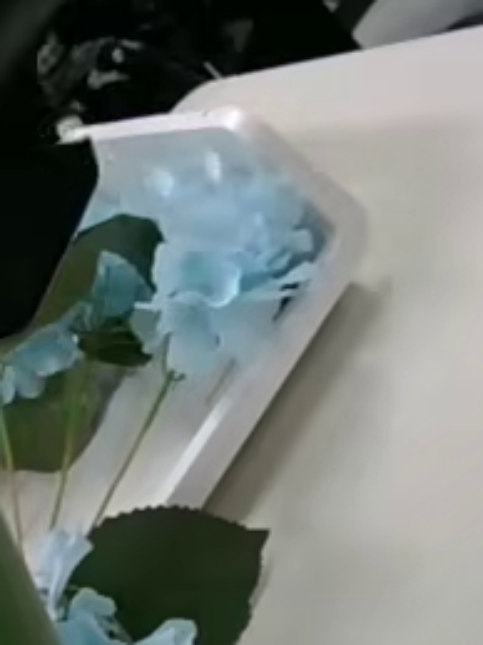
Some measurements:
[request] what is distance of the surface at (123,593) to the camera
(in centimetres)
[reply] roughly 44.1 cm
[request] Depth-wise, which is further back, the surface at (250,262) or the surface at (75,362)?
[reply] the surface at (75,362)
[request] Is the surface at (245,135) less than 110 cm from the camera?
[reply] yes
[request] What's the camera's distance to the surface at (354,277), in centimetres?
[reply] roughly 57.5 cm
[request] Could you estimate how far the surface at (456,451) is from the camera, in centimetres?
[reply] roughly 43.7 cm
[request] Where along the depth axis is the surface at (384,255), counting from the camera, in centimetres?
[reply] roughly 56.9 cm
